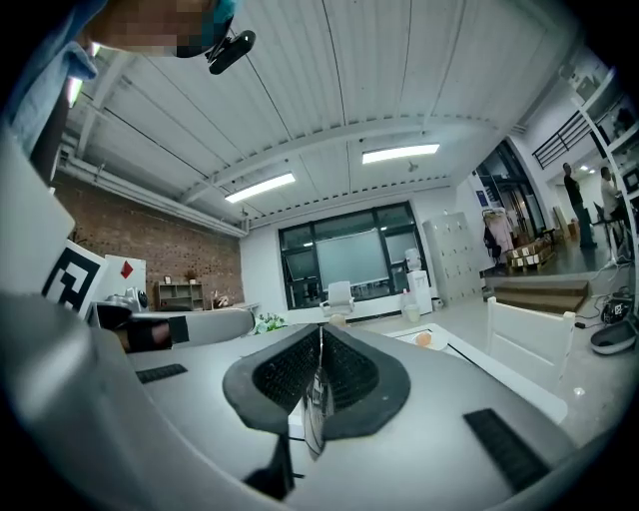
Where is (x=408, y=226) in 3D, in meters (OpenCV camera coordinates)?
(2.188, -0.571, 3.425)

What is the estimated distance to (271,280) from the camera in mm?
3616

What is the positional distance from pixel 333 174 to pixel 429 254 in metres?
2.645

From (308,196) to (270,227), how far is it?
1.368 metres

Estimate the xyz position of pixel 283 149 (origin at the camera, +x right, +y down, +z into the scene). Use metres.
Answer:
(-0.510, -1.327, 1.750)

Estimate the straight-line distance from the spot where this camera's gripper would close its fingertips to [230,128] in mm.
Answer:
2235

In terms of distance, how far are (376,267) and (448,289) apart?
1.622 m

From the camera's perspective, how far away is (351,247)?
3665mm

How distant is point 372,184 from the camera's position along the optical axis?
3173 millimetres

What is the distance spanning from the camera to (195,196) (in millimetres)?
2060

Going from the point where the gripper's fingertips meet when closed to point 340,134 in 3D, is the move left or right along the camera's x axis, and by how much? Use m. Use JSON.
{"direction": "right", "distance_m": 0.253}

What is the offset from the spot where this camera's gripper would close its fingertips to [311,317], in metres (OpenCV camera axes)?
(-0.243, 1.614, 3.311)

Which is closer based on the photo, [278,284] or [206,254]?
[206,254]

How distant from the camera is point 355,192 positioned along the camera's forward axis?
343.4 cm

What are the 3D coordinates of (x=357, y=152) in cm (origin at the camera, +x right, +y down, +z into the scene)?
(59.3, -157.2, 215.7)

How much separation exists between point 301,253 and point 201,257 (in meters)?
2.354

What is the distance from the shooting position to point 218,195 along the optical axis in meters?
2.501

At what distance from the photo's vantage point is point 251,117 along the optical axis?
4.239 feet

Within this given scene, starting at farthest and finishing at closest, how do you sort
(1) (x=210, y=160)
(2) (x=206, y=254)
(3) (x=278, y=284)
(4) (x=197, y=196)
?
(3) (x=278, y=284) > (2) (x=206, y=254) > (4) (x=197, y=196) > (1) (x=210, y=160)

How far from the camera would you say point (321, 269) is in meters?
3.715

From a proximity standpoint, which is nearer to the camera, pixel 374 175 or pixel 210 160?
pixel 210 160

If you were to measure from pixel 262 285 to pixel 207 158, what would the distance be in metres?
3.006

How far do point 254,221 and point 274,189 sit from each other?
1.466 meters

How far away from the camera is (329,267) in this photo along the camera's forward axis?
145.00 inches

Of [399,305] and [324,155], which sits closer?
[324,155]

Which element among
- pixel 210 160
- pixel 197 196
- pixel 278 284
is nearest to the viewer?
pixel 210 160

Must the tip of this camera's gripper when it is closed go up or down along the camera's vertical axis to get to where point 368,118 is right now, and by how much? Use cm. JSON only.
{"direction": "up", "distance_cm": 174.9}
